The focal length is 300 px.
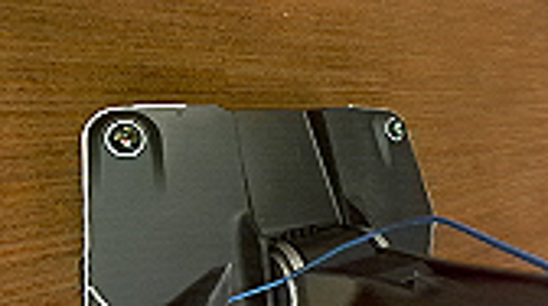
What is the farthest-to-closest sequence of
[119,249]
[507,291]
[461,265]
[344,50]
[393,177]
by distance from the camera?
1. [344,50]
2. [393,177]
3. [119,249]
4. [461,265]
5. [507,291]

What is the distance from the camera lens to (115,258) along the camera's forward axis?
399 millimetres

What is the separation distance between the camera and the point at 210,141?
0.490m

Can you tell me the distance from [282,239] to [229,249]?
0.080 metres

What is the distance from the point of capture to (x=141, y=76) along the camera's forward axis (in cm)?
77.6

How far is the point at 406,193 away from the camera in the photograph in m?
0.639

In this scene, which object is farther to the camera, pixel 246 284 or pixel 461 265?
pixel 246 284

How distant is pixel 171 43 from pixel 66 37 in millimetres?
240

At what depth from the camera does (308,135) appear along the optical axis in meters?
0.629

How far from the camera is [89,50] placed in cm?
73.2

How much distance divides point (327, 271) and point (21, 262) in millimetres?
616

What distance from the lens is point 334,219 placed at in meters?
0.567

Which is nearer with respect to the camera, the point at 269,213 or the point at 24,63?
the point at 269,213

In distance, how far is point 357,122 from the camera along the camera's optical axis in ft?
2.081

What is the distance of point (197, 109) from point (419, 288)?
40.0 centimetres

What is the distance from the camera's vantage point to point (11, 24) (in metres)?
0.617

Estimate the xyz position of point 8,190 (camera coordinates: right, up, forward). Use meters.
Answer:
(-0.540, -0.077, 0.601)

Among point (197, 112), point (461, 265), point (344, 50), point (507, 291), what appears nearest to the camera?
point (507, 291)

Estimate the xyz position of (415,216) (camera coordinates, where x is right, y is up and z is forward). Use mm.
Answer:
(299, -135, 624)

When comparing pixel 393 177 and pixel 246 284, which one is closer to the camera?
pixel 246 284

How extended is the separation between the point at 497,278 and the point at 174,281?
37.9 centimetres

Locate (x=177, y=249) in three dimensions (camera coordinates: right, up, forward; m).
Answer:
(-0.139, -0.140, 0.428)

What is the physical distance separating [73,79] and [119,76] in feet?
0.323
